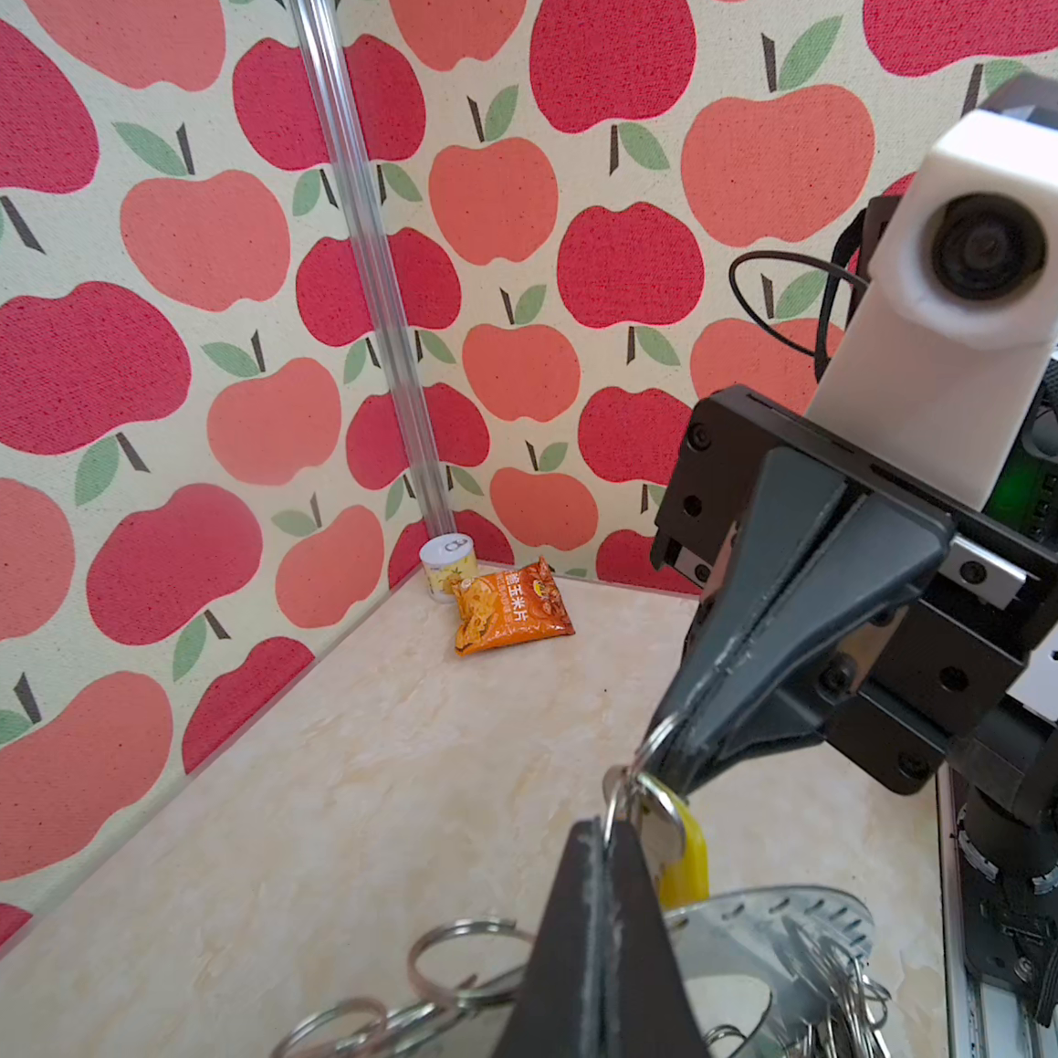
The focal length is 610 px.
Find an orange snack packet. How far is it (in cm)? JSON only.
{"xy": [514, 607], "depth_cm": 78.0}
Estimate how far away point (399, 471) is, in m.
0.960
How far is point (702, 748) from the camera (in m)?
0.108
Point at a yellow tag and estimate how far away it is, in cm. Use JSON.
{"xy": [684, 885], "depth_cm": 11.2}
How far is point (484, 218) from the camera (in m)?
0.779
